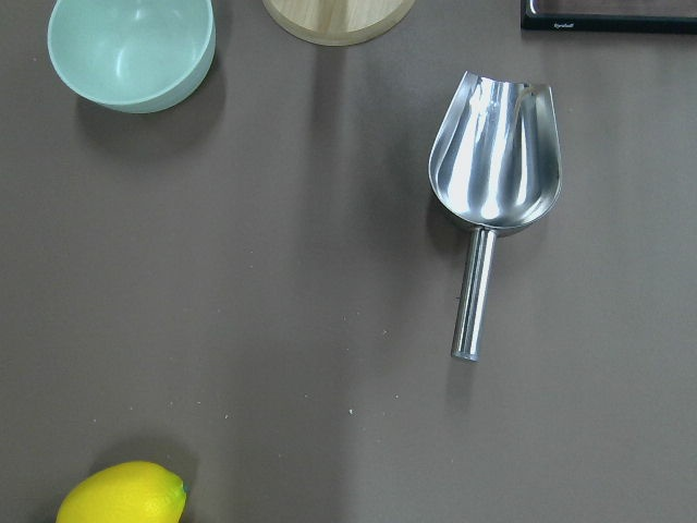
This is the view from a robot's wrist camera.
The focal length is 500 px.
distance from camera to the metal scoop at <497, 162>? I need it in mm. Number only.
392
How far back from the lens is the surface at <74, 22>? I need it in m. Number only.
0.418
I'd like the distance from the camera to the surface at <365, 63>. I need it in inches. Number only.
17.2
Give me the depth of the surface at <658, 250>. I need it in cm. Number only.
39.1
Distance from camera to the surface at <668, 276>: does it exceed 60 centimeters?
No.
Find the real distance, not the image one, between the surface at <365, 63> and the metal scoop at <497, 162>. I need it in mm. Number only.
146
